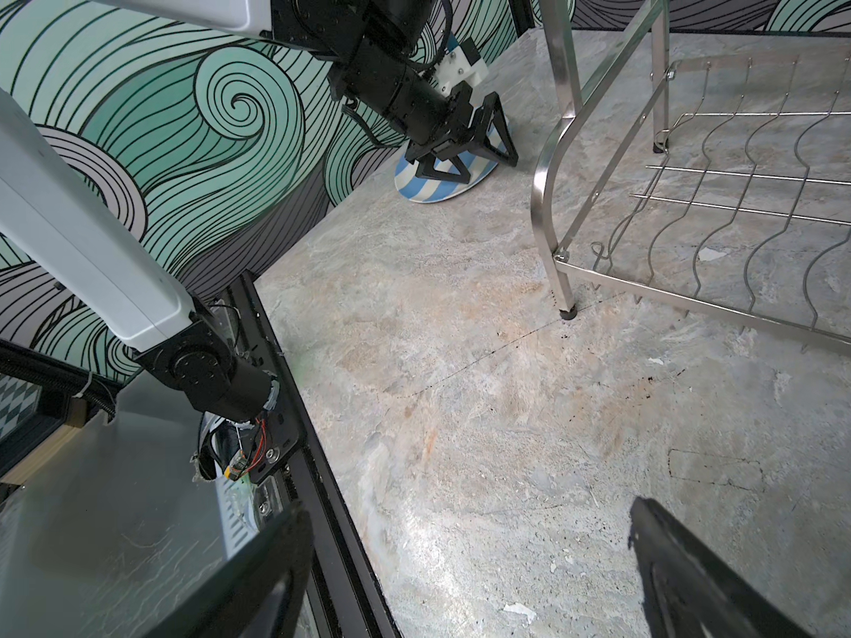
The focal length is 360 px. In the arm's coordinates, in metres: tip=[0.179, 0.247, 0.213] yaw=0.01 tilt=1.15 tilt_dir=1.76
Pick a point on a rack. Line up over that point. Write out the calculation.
Rack: pixel (543, 182)
Where the gripper would land: (576, 570)
Offset right in the image ≈ 0.035 m (measured in the arm's xy plane; from this camera angle, the point appears left of the landing spot)
Offset up in the image ≈ 0.209 m
Image right, in the arm's axes = (cos(yaw), sin(yaw)) = (cos(0.01), sin(0.01)) = (1.000, 0.010)
Image up, in the arm's axes = (-sin(yaw), cos(yaw)) = (-0.010, 1.000)
Move = offset right × image right + offset up × image up = 0.035 × (1.000, 0.010) + 0.209 × (-0.010, 1.000) = (0.033, 0.209) m
New position = tip + move = (0.179, 0.247) + (0.033, 0.209) = (0.212, 0.456) m
Distance to move = √(0.033² + 0.209²) = 0.212 m
Lined up already (within 0.02 m)? 0.212 ≥ 0.02, so no
